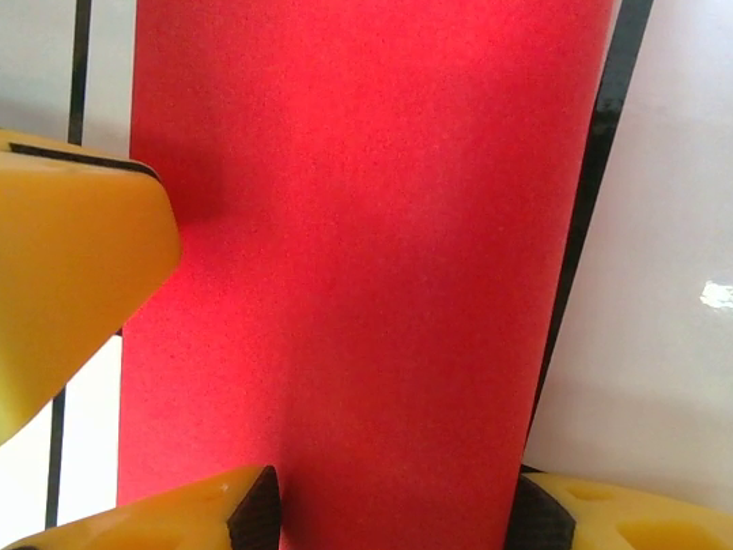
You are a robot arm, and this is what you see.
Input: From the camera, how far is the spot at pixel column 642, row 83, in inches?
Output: 2.7 inches
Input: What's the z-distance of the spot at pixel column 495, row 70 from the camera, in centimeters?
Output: 6.8 centimeters
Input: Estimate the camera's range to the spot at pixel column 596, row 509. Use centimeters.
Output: 6.9 centimeters
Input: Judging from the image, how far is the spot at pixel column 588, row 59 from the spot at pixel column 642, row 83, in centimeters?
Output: 0.9 centimeters
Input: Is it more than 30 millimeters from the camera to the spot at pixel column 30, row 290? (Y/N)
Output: Y
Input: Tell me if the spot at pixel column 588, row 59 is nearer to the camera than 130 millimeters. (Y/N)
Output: Y
